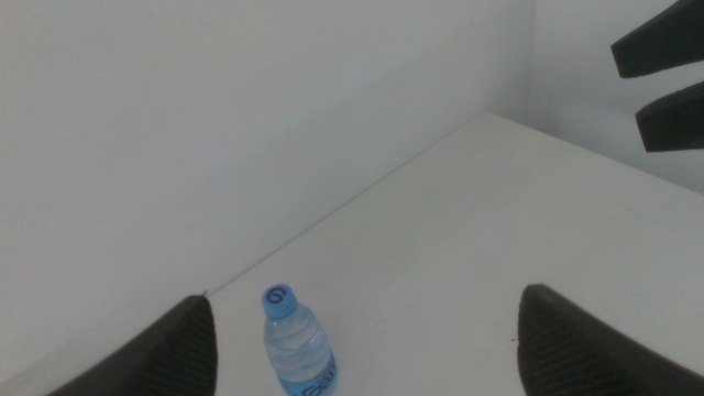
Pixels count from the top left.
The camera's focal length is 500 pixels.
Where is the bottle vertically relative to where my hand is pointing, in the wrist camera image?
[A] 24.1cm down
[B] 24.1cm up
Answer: A
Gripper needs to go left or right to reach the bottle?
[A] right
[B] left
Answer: B
